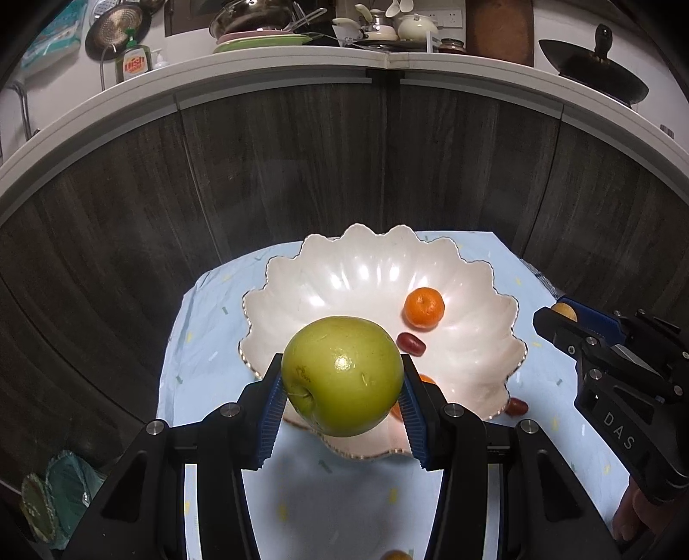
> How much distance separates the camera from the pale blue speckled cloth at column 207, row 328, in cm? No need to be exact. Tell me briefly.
About 31 cm.
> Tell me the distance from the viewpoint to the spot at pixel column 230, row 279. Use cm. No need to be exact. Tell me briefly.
Maybe 37 cm.
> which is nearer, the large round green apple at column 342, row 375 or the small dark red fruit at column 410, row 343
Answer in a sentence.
The large round green apple is closest.
